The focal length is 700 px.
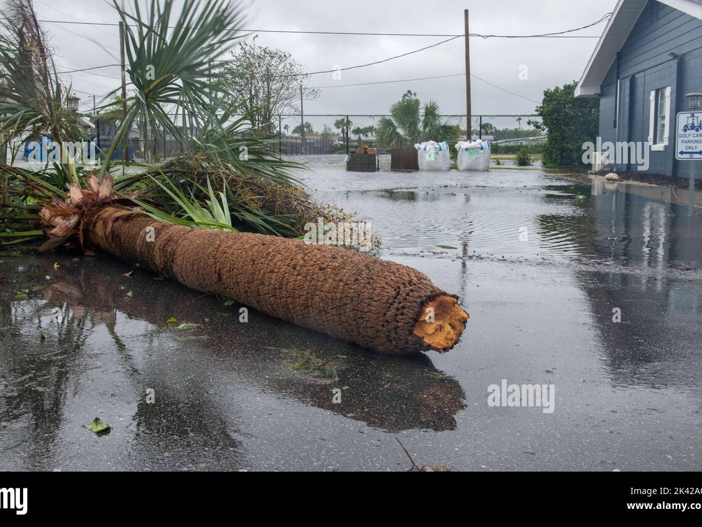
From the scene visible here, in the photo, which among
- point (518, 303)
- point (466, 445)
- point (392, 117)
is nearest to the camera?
point (466, 445)

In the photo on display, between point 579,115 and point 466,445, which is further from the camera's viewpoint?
point 579,115

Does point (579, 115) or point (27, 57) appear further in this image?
point (579, 115)

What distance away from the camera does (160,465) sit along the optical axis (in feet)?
9.40

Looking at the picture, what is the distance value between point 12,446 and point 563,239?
789cm

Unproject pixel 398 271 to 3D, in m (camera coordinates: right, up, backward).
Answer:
(0.30, -0.05, -4.35)

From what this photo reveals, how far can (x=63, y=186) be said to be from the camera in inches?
331

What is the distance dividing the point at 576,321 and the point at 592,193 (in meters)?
12.8

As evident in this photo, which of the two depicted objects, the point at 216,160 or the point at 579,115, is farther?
the point at 579,115

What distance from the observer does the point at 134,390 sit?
3.72 m

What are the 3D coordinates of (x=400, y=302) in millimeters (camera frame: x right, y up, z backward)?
(292, -229, -4182)

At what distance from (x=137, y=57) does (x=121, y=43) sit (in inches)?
20.5

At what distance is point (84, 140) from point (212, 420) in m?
6.48

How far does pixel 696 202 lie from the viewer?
46.5ft

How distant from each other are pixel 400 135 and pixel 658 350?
34996 mm

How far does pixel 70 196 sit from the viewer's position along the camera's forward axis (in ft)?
24.8

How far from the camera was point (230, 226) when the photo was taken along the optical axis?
21.3 ft

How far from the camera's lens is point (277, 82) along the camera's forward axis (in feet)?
125

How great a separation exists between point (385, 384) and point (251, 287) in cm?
165

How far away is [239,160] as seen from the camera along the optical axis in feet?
26.6

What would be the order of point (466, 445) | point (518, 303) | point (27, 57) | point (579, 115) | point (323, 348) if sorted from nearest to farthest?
1. point (466, 445)
2. point (323, 348)
3. point (518, 303)
4. point (27, 57)
5. point (579, 115)

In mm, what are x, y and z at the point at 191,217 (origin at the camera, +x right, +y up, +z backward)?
(-1702, 490, -7442)

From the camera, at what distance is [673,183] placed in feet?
60.7
